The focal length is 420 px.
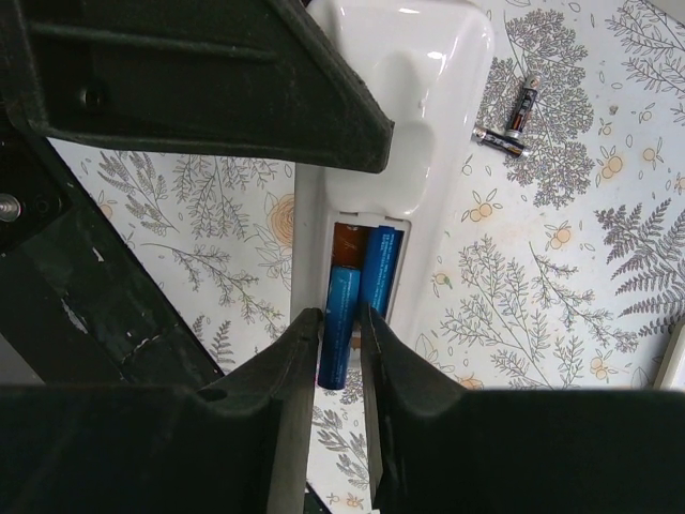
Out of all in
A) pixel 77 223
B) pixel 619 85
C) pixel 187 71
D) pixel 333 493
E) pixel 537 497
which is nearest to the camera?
pixel 537 497

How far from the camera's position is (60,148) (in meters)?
0.292

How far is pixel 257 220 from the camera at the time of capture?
0.988ft

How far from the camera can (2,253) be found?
0.304 metres

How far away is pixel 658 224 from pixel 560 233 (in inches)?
2.83

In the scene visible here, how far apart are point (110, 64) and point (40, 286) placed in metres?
0.283

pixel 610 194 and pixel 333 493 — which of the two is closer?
pixel 610 194

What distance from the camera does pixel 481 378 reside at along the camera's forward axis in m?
0.324

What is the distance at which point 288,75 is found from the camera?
96 millimetres

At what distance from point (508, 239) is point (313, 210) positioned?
0.218 meters

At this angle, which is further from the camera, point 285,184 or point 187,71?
point 285,184

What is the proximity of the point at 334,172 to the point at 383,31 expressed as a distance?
0.122 feet

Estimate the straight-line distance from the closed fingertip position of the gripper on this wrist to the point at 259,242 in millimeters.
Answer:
169

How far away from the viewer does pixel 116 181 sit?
29.6 cm

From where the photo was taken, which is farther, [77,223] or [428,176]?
[77,223]

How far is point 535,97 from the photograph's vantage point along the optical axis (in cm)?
28.3

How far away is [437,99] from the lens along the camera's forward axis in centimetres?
10.3

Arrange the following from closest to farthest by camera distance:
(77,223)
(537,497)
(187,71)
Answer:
(537,497)
(187,71)
(77,223)

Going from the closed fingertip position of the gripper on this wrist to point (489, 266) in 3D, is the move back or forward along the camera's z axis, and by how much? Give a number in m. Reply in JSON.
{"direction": "forward", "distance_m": 0.158}

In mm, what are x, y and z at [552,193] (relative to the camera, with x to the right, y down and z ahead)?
(149, -49, 298)

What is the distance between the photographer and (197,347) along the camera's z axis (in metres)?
0.322

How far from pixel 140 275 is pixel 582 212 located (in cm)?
32.6

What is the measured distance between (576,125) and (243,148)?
10.67 inches

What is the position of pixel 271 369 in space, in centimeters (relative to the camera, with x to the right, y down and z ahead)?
(-1.5, 2.3, 8.8)

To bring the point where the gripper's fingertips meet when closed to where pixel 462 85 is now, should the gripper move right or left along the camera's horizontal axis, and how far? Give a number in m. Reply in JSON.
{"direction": "right", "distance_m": 0.031}

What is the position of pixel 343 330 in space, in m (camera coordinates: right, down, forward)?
(0.000, 0.023, 0.142)

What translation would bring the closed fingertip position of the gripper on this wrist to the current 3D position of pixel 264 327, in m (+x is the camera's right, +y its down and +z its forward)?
(-0.057, 0.030, 0.167)
